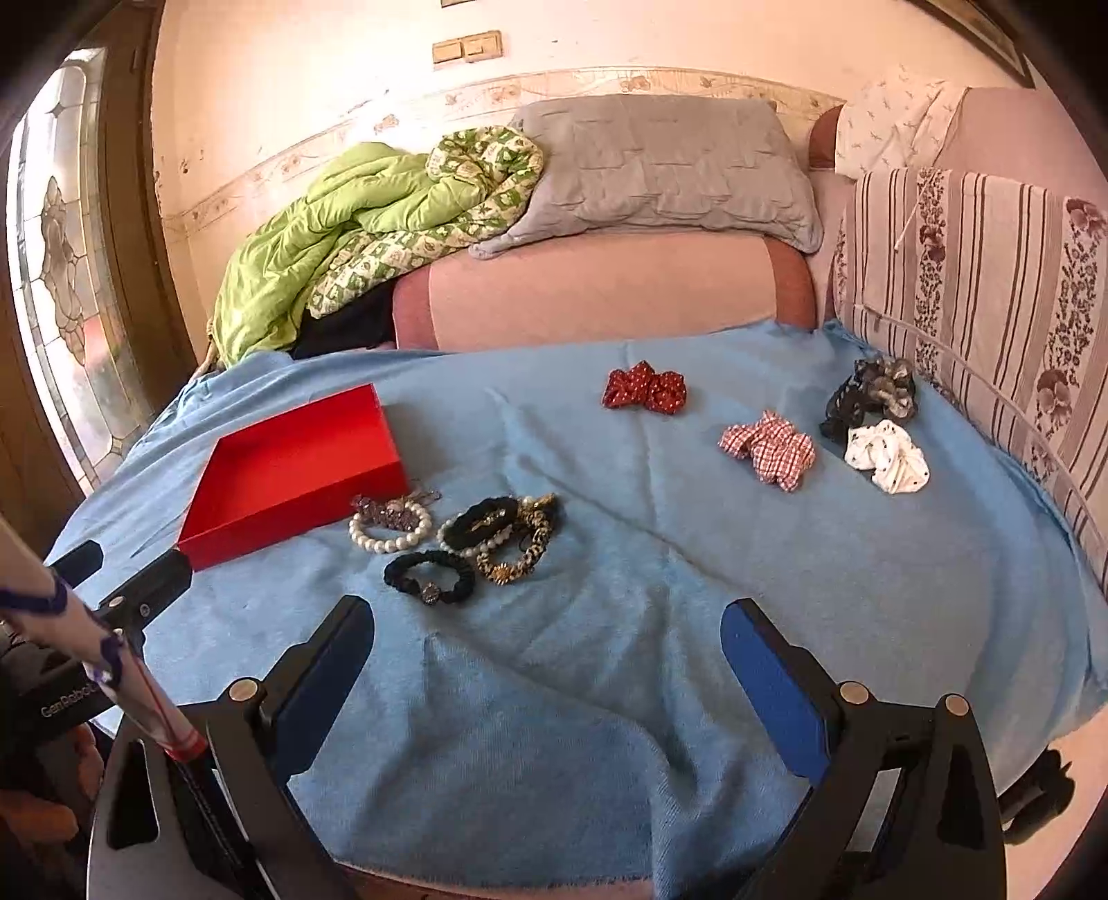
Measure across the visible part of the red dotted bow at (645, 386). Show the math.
Real size ~ 8.9 cm
Endpoints: (607, 382), (686, 391)
Size in the image = sqrt((686 - 607)**2 + (391 - 382)**2) = 80 px
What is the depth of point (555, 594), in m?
0.256
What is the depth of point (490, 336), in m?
0.728
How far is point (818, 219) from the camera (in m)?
0.586
